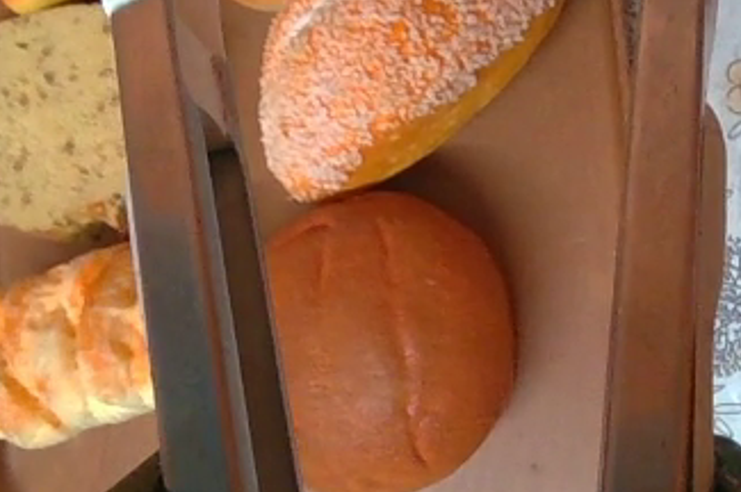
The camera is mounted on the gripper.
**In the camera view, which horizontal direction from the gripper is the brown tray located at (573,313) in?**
Right.

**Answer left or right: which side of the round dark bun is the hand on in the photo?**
Right.

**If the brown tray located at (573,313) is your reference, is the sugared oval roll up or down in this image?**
Up.

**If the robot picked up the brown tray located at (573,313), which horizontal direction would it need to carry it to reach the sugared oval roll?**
Left.

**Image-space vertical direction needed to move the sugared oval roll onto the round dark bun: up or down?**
Down.

